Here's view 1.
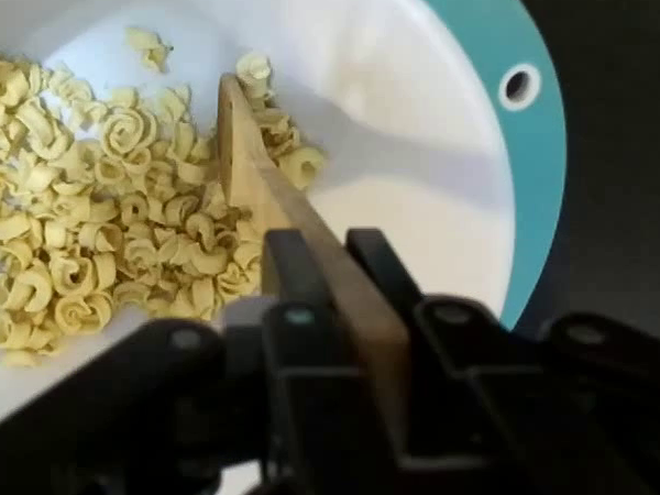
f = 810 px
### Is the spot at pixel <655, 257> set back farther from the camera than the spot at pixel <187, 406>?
yes

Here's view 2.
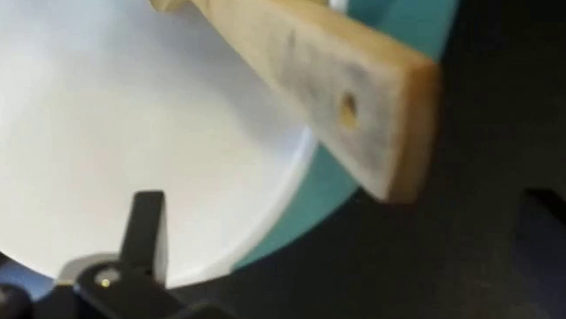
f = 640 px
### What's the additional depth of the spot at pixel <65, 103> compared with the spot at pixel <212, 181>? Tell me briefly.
Close to 7 cm.

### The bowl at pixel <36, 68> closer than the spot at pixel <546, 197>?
no

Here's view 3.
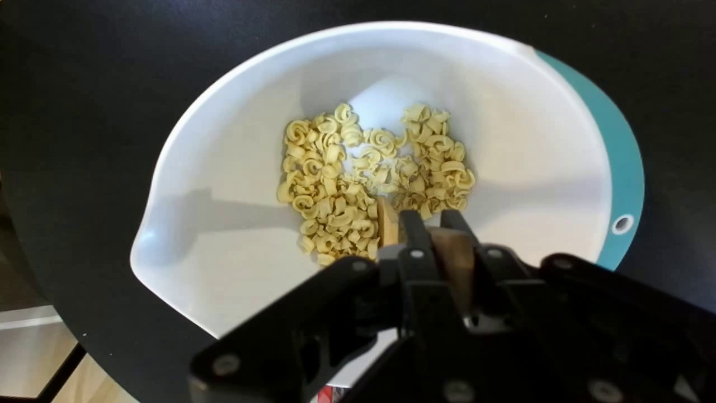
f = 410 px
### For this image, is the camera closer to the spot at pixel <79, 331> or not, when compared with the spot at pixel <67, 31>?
no

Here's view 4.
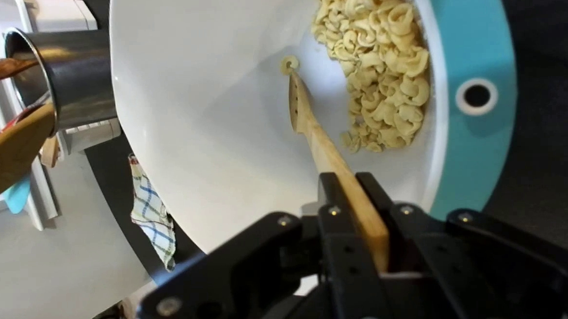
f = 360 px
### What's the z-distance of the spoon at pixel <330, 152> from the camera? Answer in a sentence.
It's 19 cm away.

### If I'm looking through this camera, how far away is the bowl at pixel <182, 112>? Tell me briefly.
Estimated at 37 cm.

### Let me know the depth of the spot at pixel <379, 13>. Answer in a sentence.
I'd estimate 25 cm.

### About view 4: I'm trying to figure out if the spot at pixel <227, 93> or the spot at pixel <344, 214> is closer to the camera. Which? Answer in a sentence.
The nearer one is the spot at pixel <344, 214>.

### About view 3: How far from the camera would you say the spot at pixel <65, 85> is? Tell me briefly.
37 cm, roughly.

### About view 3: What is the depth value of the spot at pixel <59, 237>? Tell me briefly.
46 cm, roughly.

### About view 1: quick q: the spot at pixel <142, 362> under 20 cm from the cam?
yes

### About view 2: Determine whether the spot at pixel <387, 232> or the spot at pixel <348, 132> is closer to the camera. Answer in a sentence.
The spot at pixel <348, 132> is the nearer one.

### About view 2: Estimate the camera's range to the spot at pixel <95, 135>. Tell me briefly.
33 cm, roughly.

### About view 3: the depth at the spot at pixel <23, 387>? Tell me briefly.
Close to 130 cm.

